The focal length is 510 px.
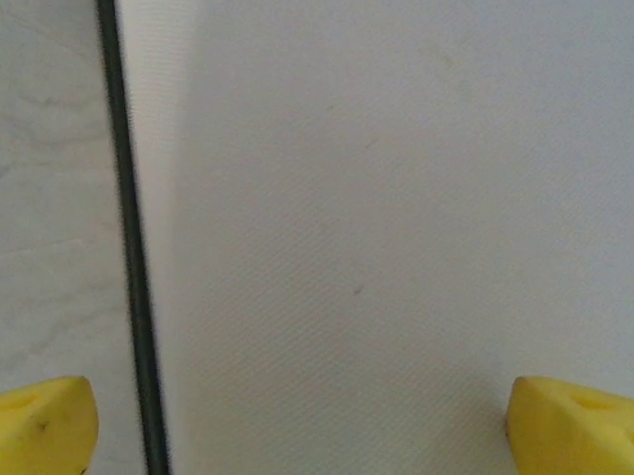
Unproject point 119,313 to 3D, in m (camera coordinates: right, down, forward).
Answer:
(-0.111, 0.042, 0.283)

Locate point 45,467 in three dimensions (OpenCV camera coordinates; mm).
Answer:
(-42, 36, 78)

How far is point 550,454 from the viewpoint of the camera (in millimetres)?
82

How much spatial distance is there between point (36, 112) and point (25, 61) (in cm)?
3.5

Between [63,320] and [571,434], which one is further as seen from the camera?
[63,320]

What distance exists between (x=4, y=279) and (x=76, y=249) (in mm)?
40

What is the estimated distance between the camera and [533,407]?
0.285ft

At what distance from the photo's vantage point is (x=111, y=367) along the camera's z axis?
27.6 centimetres

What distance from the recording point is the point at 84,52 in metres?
0.308

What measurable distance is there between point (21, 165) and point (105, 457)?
169mm

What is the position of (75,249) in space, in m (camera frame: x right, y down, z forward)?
(-0.137, 0.007, 0.283)

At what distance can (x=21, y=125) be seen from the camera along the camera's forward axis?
28.8 centimetres

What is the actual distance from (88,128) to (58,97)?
0.027m

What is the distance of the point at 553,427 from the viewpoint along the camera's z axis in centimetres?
8.1

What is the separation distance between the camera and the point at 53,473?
0.080 meters

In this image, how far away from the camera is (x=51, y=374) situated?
0.874 ft

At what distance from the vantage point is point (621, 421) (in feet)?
0.243

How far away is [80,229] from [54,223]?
1.4 centimetres
